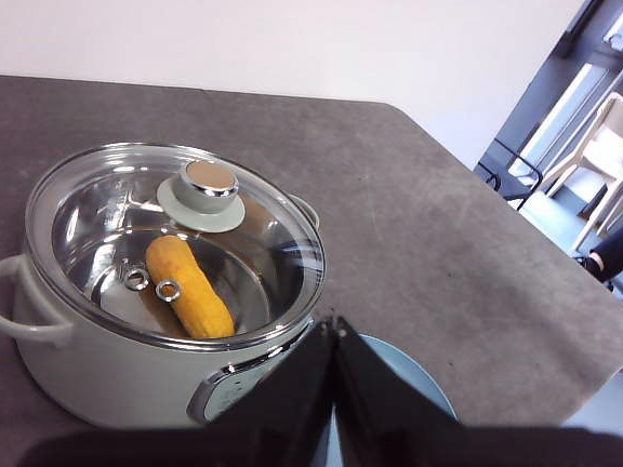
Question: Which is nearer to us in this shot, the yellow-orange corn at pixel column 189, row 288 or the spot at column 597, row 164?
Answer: The yellow-orange corn at pixel column 189, row 288.

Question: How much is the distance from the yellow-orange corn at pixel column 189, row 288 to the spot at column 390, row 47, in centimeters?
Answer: Approx. 87 centimeters.

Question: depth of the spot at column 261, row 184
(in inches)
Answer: Approx. 20 inches.

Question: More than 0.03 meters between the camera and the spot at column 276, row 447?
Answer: Yes.

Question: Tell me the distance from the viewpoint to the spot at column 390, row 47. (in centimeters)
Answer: Approx. 111 centimeters.

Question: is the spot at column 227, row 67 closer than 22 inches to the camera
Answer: No.

